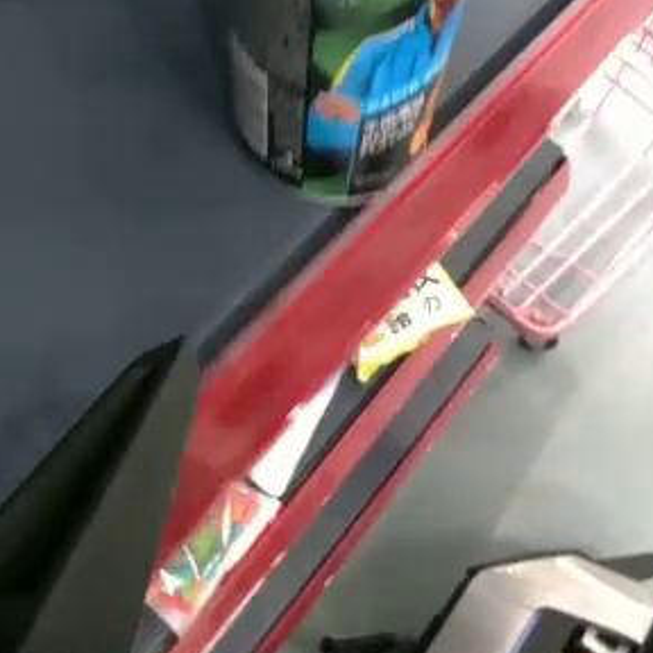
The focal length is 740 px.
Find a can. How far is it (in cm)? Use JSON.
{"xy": [338, 39], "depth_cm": 19.0}
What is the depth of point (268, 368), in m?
0.229
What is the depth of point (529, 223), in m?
0.799
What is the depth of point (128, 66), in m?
0.246
